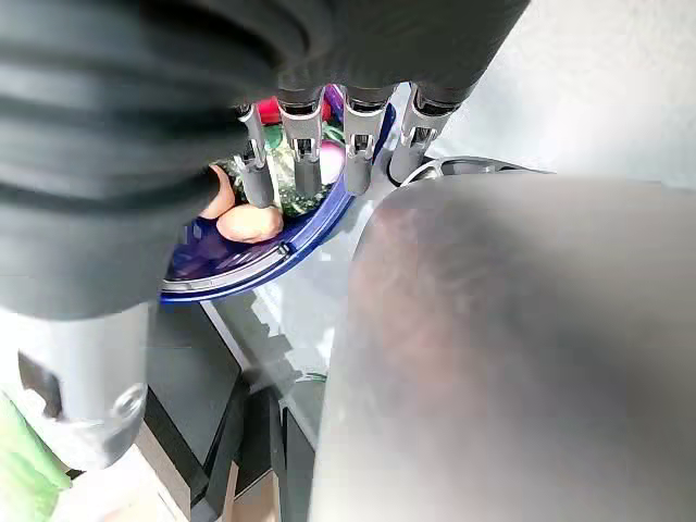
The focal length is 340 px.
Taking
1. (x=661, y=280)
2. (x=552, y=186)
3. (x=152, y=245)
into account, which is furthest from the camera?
(x=552, y=186)

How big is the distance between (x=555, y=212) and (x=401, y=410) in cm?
8.0

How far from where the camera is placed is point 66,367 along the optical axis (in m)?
0.07

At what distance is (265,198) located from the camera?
0.555 ft

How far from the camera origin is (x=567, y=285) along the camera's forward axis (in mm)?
83

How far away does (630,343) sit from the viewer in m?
0.07

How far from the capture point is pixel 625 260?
0.09m

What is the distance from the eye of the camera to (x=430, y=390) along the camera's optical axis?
0.07 meters

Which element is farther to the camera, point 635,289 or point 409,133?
point 409,133

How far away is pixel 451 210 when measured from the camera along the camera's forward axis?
4.39 inches

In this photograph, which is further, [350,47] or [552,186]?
[552,186]

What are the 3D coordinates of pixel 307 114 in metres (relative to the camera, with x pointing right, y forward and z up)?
(-0.009, 0.127, 0.060)

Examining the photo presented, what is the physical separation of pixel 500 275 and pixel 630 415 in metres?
0.04

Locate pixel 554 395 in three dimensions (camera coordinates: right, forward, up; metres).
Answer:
(0.042, 0.066, -0.022)

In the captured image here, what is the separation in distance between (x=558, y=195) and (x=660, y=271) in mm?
44

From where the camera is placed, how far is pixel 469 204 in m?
0.11

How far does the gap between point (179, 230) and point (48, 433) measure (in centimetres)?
5.2

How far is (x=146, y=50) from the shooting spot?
1.63 inches

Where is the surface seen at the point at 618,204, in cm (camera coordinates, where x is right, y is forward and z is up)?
(9.9, 12.0, 2.5)

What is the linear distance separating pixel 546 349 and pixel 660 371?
1.9 cm

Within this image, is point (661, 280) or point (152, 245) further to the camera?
point (661, 280)

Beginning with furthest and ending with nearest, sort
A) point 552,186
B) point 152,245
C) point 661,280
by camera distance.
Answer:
point 552,186 > point 661,280 > point 152,245
